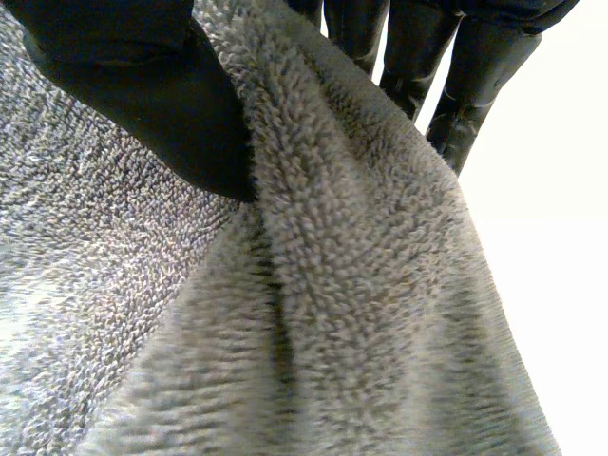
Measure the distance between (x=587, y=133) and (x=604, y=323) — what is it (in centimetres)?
22.5

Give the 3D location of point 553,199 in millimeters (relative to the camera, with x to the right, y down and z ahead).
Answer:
(320, -32, 470)

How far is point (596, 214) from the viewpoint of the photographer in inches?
17.23

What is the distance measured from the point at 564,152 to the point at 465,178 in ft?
0.42

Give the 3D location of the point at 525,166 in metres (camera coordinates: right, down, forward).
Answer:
(0.299, -0.077, 0.493)

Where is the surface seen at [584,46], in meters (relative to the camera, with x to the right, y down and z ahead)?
(0.336, -0.211, 0.438)

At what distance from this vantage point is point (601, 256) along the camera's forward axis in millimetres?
436

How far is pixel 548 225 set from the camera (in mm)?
476

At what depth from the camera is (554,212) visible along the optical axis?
470 mm

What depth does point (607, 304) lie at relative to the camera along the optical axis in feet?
1.42

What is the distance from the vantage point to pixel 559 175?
0.46 m

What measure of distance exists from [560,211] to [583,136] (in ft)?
0.30

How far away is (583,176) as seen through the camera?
0.45m

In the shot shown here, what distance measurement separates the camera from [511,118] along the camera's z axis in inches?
19.77

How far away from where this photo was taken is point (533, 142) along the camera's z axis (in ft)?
1.59

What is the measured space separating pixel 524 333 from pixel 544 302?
0.357 ft

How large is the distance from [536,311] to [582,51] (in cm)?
32.1
